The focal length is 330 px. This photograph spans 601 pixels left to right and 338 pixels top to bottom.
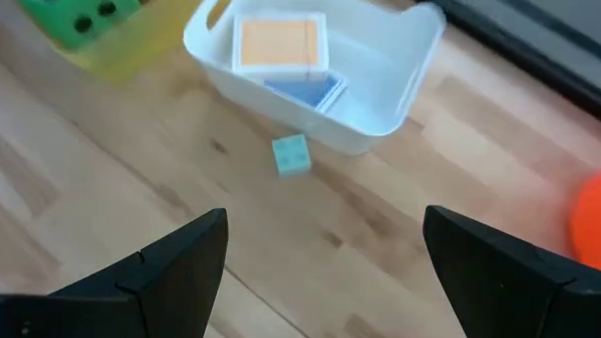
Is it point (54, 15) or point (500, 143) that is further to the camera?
point (500, 143)

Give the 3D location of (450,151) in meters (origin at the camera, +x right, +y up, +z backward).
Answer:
(0.155, 0.018, -0.337)

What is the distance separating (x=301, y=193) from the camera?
1.057ft

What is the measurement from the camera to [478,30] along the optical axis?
363mm

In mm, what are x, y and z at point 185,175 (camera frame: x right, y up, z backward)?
(-114, -6, -325)

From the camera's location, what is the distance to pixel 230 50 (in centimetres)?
32.7

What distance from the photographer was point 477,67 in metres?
0.365

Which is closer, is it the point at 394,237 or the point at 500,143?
the point at 394,237

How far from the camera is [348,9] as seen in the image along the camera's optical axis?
1.072 ft

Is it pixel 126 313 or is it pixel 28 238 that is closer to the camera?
pixel 126 313

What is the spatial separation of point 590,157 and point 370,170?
0.766 ft

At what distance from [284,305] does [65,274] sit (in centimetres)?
20.1

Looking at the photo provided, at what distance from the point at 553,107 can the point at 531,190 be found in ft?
0.333

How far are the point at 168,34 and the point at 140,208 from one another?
0.185 meters

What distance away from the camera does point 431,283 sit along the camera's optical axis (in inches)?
11.86

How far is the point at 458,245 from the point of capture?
0.286 feet

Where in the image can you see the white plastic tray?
(395, 101)

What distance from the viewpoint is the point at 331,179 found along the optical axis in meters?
0.327

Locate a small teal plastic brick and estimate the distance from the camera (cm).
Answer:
(291, 154), 31.1 cm
